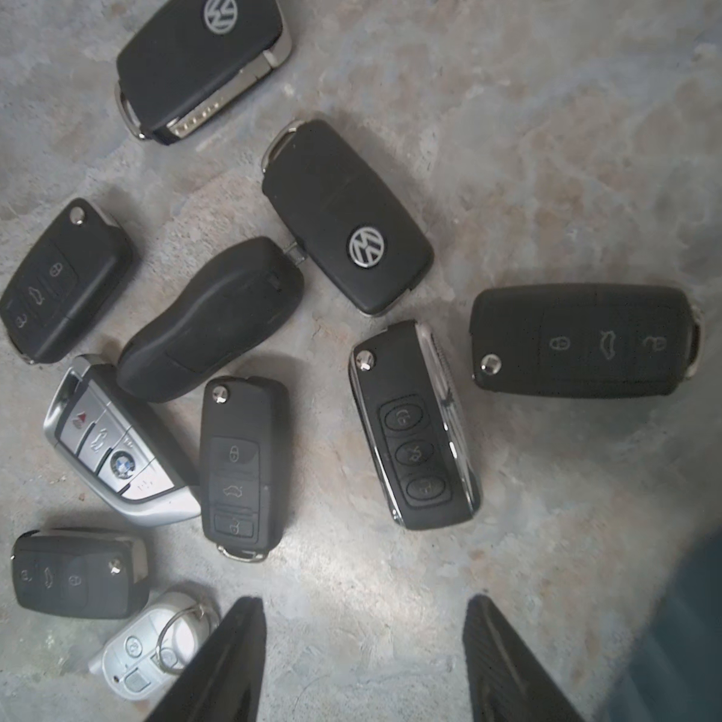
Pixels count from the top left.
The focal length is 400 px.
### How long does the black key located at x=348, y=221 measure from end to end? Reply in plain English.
Judging from the image, the black key located at x=348, y=221 is about 2.8 inches long.

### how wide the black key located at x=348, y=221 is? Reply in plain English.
In reality, the black key located at x=348, y=221 is 1.4 inches wide.

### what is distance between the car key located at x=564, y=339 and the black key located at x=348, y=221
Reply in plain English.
A straight line from the car key located at x=564, y=339 to the black key located at x=348, y=221 would be 3.2 inches long.

